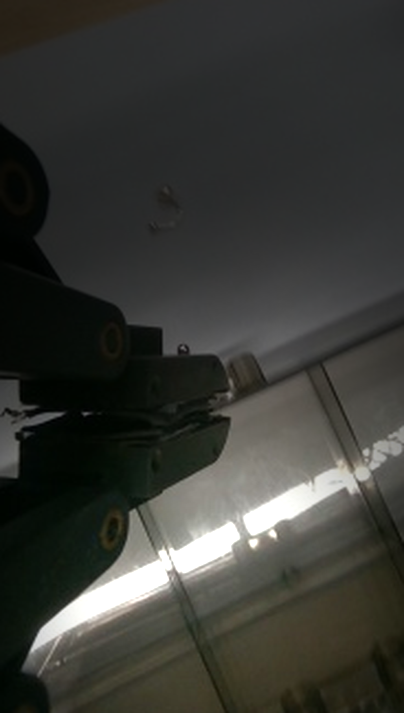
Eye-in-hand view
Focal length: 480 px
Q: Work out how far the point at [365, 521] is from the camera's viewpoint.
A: The camera is 16.8 cm from the point at [365, 521].
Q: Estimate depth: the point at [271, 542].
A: Depth: 16.6 cm.
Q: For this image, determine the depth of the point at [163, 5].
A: Around 17.6 cm.
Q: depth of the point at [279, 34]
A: Roughly 17.8 cm from the viewpoint.
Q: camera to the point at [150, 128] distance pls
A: Close to 17.3 cm.
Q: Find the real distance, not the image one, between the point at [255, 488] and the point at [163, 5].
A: approx 17.9 cm
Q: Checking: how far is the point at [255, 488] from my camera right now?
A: About 16.7 cm.
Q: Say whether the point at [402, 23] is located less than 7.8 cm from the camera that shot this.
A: no
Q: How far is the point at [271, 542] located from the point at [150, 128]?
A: It comes to 15.4 cm.
